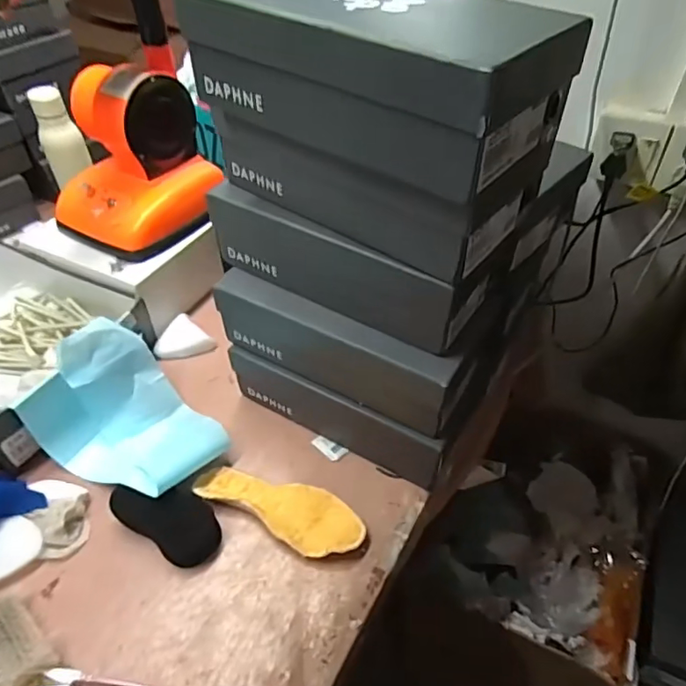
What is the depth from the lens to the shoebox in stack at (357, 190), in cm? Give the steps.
Opposite edges: (215, 122), (550, 158)
True span across the view ≈ 33.3 cm
Span in the image = √((550 - 215)² + (158 - 122)²) = 337 px
Focal length ≈ 530 px
Depth = focal length · true span / span in the image = 530 · 33.3 / 337 = 52.4 cm
